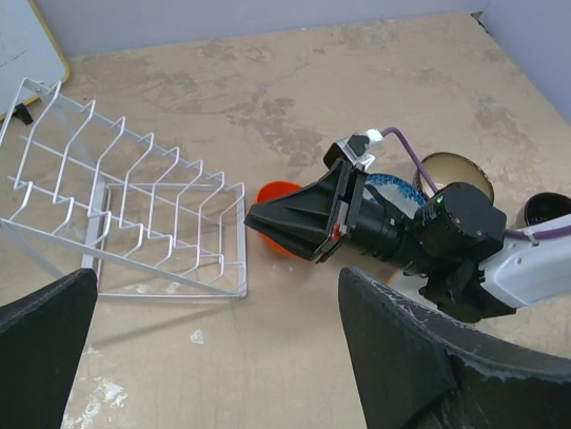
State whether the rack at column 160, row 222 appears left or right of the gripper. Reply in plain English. To reach the rack, the hand has to go left.
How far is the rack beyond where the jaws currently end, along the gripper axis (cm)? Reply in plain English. Looking down the gripper's axis, the fingertips are behind the rack by 28.3 centimeters.
